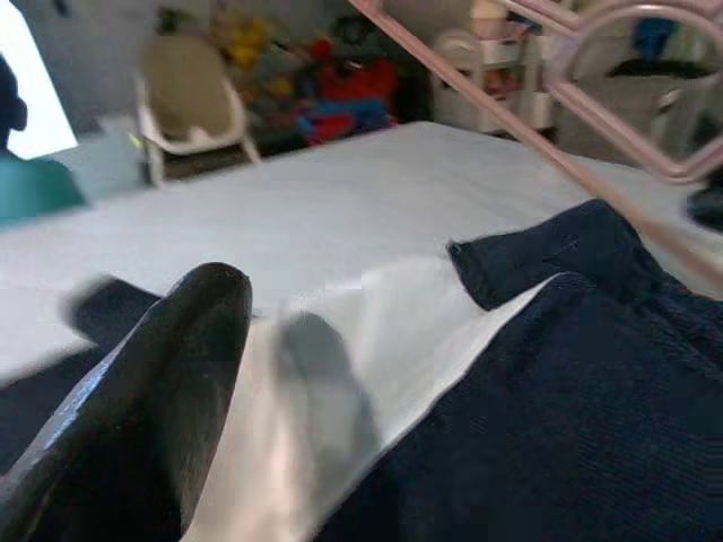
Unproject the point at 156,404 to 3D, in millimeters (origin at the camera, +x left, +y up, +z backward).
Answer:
(28, -18, -61)

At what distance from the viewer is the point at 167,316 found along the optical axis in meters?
0.071

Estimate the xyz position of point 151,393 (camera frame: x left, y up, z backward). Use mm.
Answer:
(28, -16, -61)

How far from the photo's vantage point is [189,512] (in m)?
0.071

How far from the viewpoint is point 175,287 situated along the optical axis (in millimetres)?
81

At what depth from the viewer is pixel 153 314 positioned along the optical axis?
7.2 cm

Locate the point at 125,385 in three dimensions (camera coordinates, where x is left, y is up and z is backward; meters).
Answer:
(0.031, -0.015, -0.060)

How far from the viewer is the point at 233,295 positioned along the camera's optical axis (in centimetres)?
8.8

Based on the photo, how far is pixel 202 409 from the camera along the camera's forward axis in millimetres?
73

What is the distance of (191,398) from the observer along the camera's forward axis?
0.228 feet

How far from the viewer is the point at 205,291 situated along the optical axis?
80 millimetres

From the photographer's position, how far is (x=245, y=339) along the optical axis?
9.7 cm
